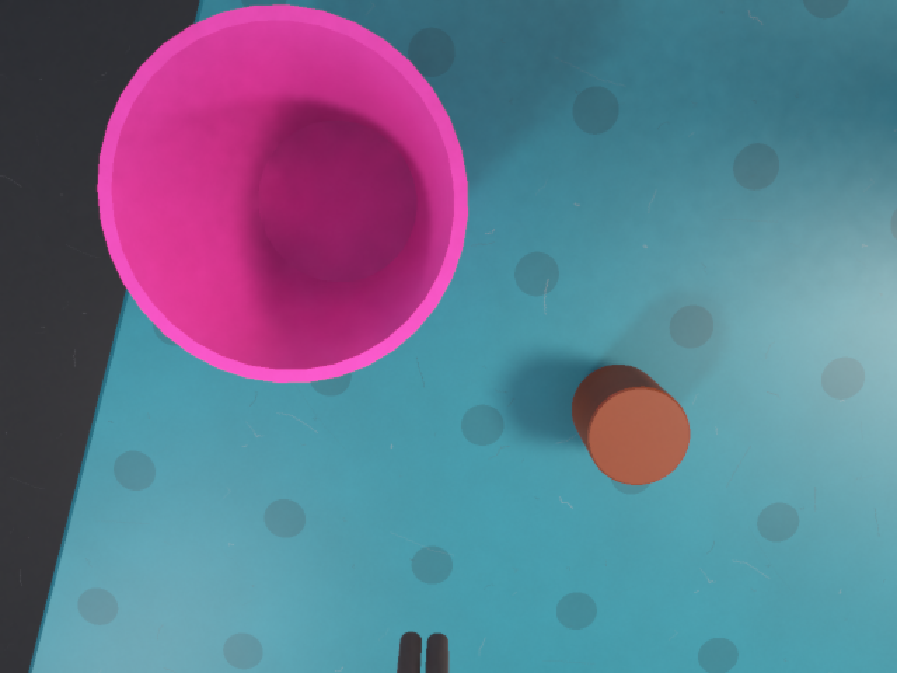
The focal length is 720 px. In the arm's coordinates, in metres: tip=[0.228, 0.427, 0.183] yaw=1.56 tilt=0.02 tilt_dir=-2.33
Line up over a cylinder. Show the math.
Cylinder: at (630, 425)
Where the gripper would land: (442, 396)
Offset right in the image ≈ 0.056 m
Offset up in the image ≈ 0.003 m
Image right, in the arm's axes = (cos(yaw), sin(yaw)) = (cos(1.56), sin(1.56)) = (0.011, 1.000)
Image up, in the arm's axes = (-sin(yaw), cos(yaw)) = (-1.000, 0.011)
Move = offset right * image right + offset up * image up = 0.056 * (0.011, 1.000) + 0.003 * (-1.000, 0.011) = (-0.002, 0.056) m
Target = tip + move = (0.228, 0.427) + (-0.002, 0.056) = (0.226, 0.483) m
Length of the move = sqrt((-0.002)^2 + 0.056^2) = 0.056 m
Lined up before the move (within 0.02 m)? 0.056 >= 0.02, so no
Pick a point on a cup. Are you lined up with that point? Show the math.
Cup: at (282, 194)
Where the gripper would land: (442, 396)
Offset right in the image ≈ -0.055 m
Offset up in the image ≈ 0.064 m
Image right, in the arm's axes = (cos(yaw), sin(yaw)) = (cos(1.56), sin(1.56)) = (0.011, 1.000)
Image up, in the arm's axes = (-sin(yaw), cos(yaw)) = (-1.000, 0.011)
Move = offset right * image right + offset up * image up = -0.055 * (0.011, 1.000) + 0.064 * (-1.000, 0.011) = (-0.065, -0.054) m
Target = tip + move = (0.228, 0.427) + (-0.065, -0.054) = (0.163, 0.373) m
Length of the move = sqrt((-0.065)^2 + (-0.054)^2) = 0.085 m
Lined up (within 0.02 m)? 0.085 >= 0.02, so no
